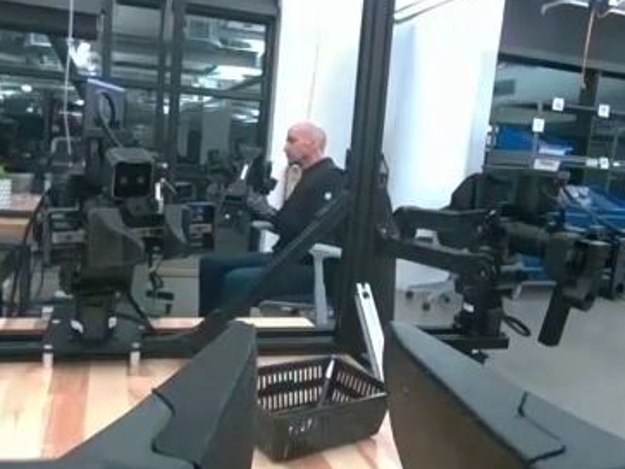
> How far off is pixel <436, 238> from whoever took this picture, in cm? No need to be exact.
About 94 cm from the camera.
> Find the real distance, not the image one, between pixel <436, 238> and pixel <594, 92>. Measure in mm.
Just about 4852 mm.
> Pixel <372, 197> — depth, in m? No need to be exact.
The depth is 0.79 m.
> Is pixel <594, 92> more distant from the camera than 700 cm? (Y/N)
N.
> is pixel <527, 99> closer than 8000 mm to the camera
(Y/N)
Y.
